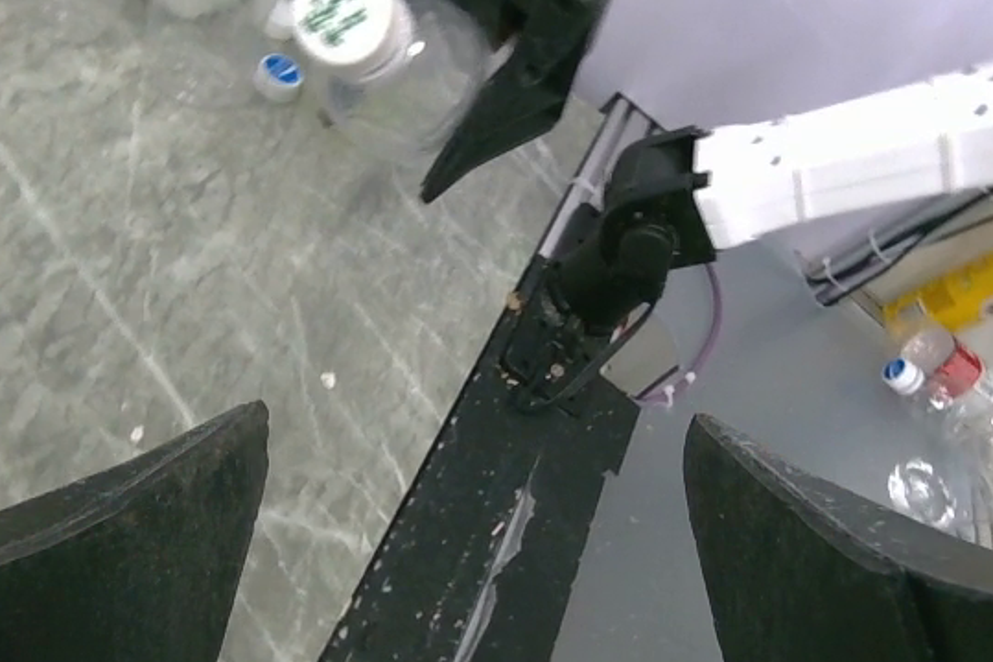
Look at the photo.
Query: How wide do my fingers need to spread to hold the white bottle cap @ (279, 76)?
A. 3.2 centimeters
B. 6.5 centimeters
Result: A.
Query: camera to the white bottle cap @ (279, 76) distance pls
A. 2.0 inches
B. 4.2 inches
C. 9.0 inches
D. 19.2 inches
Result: D.
